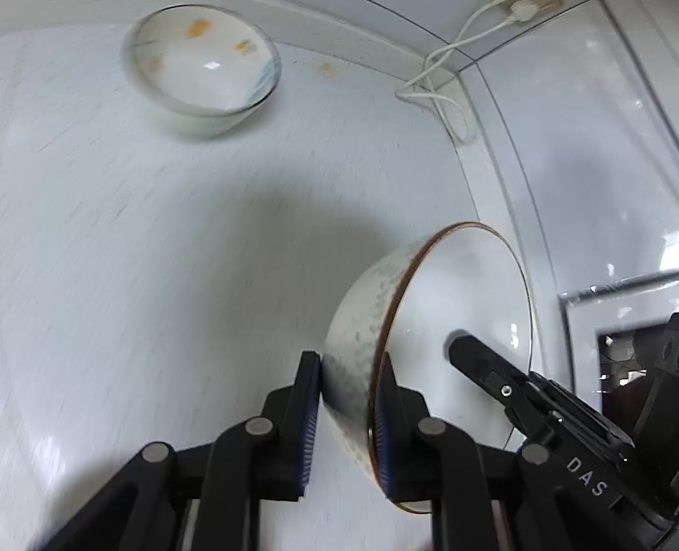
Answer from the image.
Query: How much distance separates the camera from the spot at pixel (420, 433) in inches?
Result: 2.9
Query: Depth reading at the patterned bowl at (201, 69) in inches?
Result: 9.8
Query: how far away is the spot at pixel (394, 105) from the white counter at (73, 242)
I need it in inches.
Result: 15.6
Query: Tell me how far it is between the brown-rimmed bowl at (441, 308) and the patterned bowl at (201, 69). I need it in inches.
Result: 10.9
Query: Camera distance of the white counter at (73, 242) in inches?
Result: 6.9
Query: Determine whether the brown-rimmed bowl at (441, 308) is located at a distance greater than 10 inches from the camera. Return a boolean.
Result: False
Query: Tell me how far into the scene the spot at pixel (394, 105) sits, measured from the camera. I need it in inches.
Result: 16.1
